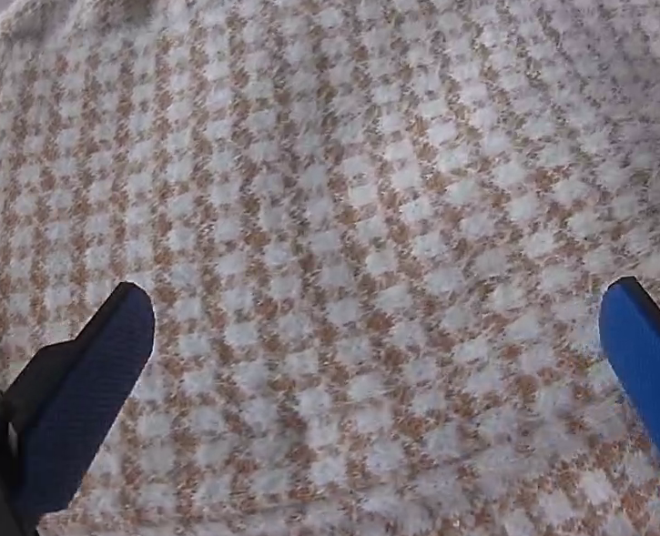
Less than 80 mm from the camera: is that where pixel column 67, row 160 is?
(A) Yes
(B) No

B

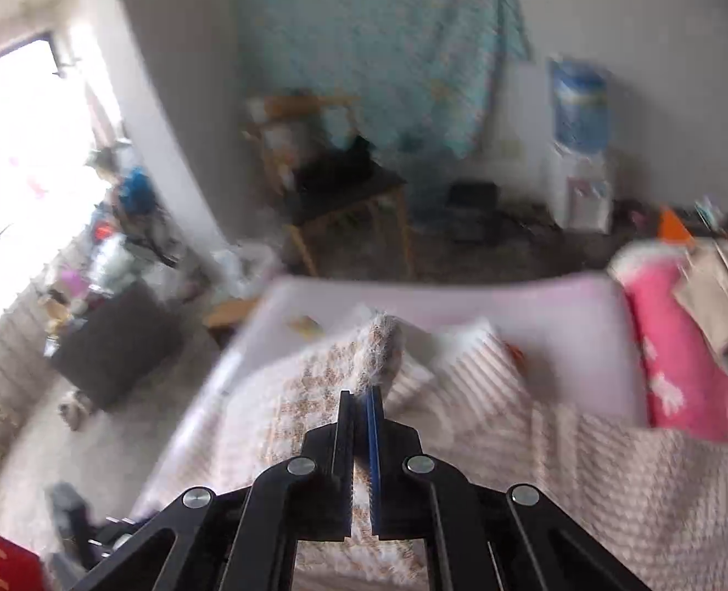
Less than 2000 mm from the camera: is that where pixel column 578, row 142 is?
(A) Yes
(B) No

A

